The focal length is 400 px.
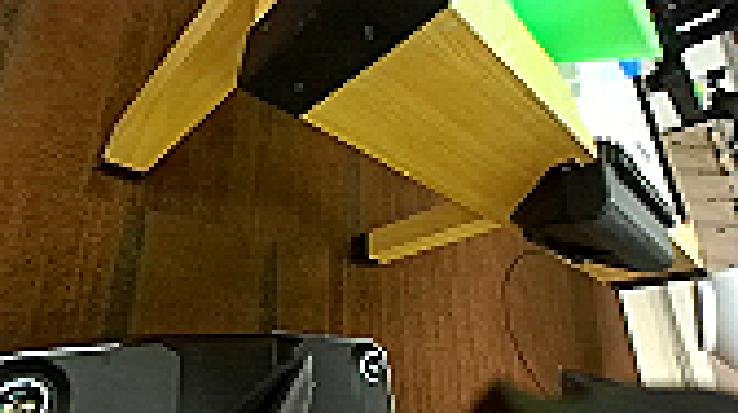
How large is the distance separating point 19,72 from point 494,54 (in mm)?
928

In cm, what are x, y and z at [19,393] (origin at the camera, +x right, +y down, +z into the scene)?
(-38.0, 20.3, 43.3)

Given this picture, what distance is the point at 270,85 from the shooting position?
0.281 metres

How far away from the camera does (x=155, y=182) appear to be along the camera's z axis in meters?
0.888

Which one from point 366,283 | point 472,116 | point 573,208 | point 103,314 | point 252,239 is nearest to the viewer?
point 472,116

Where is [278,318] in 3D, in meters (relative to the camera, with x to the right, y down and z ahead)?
(-0.226, 0.282, 1.003)

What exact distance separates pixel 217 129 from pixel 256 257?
1.135ft

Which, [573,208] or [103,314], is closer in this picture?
[573,208]

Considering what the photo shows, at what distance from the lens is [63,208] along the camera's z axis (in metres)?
0.757

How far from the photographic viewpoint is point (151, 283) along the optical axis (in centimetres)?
82.5

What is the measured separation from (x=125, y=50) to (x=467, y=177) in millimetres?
906

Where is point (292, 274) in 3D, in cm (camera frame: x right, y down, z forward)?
(-20.5, 18.2, 106.8)

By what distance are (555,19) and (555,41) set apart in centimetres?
2.3

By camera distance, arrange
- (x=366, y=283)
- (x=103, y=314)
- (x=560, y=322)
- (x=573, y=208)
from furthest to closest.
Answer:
(x=560, y=322)
(x=366, y=283)
(x=103, y=314)
(x=573, y=208)

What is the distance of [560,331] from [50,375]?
7.273 feet

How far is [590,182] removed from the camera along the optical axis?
381 millimetres

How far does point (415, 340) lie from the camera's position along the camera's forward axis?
133.3 cm

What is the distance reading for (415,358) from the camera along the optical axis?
1310 millimetres

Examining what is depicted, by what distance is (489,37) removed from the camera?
249 millimetres

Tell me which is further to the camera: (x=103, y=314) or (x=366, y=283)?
(x=366, y=283)

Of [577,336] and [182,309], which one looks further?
[577,336]

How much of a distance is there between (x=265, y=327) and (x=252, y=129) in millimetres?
533

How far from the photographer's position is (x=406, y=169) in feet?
1.284
